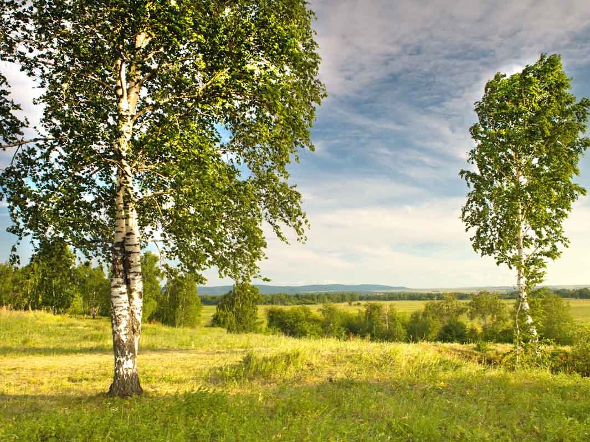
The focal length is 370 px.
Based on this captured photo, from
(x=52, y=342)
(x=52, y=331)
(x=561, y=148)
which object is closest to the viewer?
(x=561, y=148)

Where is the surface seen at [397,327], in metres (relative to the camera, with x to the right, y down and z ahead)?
(21.03, 21.86, 75.78)

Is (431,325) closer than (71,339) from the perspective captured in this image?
No

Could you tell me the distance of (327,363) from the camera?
1311 centimetres

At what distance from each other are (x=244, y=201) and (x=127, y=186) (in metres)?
2.87

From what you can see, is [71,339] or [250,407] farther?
[71,339]

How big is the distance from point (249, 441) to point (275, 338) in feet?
70.5

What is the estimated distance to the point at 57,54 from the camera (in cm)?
964

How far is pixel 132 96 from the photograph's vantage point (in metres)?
10.3

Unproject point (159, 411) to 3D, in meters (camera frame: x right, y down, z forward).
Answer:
(-2.69, 3.77, 7.31)

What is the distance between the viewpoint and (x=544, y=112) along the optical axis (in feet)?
55.5

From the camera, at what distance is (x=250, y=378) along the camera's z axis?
11.8 meters

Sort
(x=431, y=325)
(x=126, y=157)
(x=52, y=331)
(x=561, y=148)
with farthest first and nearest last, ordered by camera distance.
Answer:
(x=431, y=325) → (x=52, y=331) → (x=561, y=148) → (x=126, y=157)

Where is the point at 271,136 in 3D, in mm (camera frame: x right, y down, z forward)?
(-620, -2191, 9542)

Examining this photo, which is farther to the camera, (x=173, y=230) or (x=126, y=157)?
(x=173, y=230)

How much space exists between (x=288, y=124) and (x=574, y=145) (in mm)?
15016

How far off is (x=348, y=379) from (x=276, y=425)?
4.78 metres

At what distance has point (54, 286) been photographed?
10.4 m

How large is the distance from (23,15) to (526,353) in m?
18.6

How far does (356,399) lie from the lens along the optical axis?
849 cm

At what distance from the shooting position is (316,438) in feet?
19.5

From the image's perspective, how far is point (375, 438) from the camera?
20.2ft

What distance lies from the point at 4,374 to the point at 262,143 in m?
12.5
